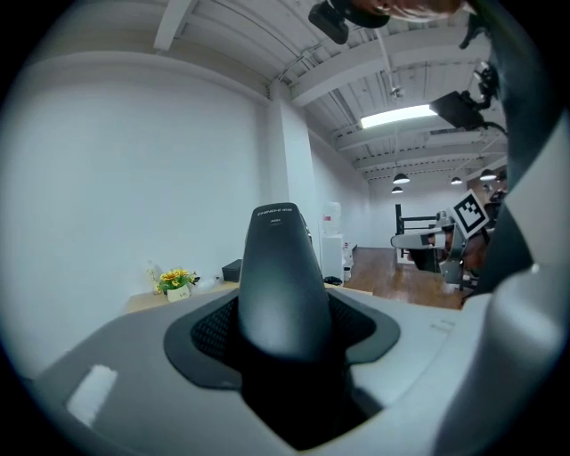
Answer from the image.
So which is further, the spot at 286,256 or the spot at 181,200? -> That's the spot at 181,200.
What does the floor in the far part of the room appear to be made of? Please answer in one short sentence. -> The floor appears to be made of wood.
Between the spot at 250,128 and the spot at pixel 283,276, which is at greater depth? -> My answer is the spot at 250,128.
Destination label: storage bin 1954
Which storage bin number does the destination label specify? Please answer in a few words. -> Storage bin 1954
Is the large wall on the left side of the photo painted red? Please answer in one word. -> No
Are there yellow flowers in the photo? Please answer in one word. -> Yes
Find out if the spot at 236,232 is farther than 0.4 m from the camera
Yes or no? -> Yes
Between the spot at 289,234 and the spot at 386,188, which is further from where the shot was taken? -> That's the spot at 386,188.
